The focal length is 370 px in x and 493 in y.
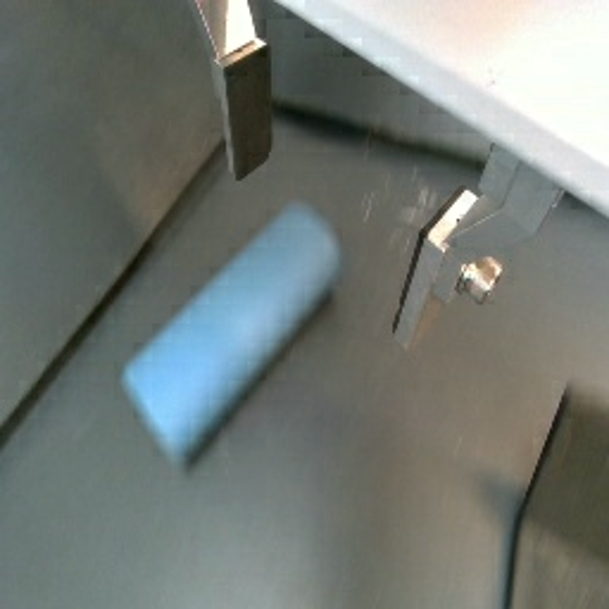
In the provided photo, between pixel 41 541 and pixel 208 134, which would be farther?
pixel 208 134

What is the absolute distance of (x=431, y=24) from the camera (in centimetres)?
6.7

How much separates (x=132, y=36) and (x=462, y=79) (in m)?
0.217

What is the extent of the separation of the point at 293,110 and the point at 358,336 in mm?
149

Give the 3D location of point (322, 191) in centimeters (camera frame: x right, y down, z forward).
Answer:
(1.6, -5.4, 23.1)

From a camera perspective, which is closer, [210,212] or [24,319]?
[24,319]

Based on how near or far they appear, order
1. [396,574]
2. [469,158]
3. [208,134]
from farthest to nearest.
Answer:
[208,134]
[469,158]
[396,574]

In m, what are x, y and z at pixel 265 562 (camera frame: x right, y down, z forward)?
(-0.012, 0.072, 0.139)

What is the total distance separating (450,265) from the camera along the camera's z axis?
4.31 inches

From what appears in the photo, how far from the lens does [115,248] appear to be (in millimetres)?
202

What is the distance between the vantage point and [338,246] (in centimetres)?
20.9

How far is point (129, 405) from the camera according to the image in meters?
0.174

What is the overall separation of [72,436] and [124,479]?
3.3 centimetres

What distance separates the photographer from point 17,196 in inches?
6.95

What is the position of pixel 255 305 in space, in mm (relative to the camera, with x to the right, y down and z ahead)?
(-18, 0, 159)

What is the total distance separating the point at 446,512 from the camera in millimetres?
142

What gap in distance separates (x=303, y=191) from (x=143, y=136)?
0.097 meters

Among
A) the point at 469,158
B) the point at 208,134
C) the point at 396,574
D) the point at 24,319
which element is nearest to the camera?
the point at 396,574

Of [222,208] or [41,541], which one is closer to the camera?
[41,541]

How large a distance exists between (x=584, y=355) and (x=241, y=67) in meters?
0.173

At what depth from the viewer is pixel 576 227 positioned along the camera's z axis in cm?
20.3

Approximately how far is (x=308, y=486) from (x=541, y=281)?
0.141 m

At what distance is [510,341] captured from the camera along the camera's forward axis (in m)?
0.174
